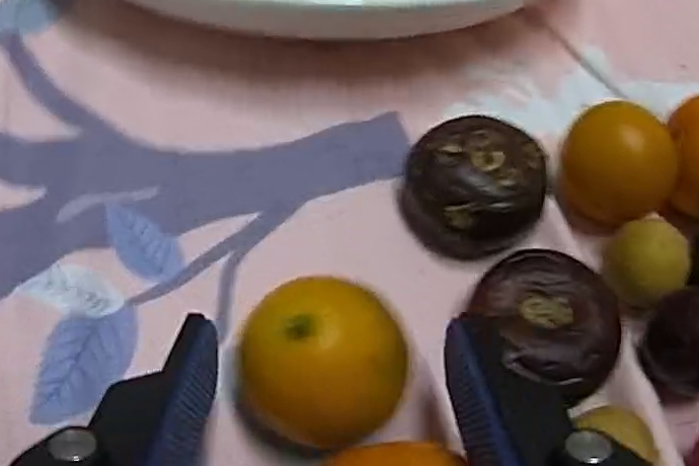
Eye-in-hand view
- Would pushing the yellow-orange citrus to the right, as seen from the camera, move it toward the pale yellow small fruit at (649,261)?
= yes
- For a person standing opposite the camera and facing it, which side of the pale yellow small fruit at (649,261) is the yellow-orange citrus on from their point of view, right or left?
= right
